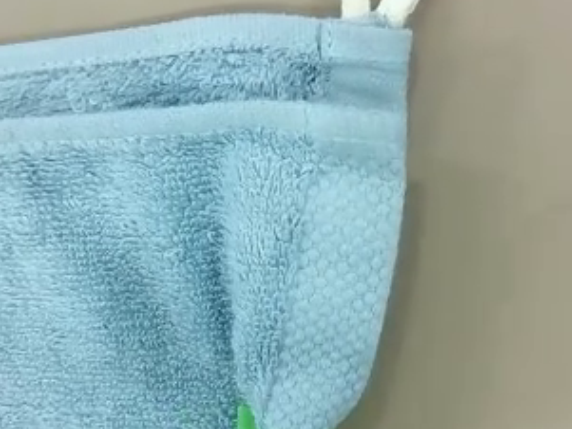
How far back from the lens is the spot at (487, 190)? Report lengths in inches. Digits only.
5.8
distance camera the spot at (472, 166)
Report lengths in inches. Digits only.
5.8
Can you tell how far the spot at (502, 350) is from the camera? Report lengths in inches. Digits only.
6.1
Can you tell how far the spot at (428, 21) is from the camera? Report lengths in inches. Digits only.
5.6
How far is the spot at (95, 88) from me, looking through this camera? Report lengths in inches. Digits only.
5.4
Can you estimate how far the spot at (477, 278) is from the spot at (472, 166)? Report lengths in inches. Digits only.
1.0
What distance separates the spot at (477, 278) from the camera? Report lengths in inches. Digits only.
6.0
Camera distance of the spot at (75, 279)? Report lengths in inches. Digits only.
5.6
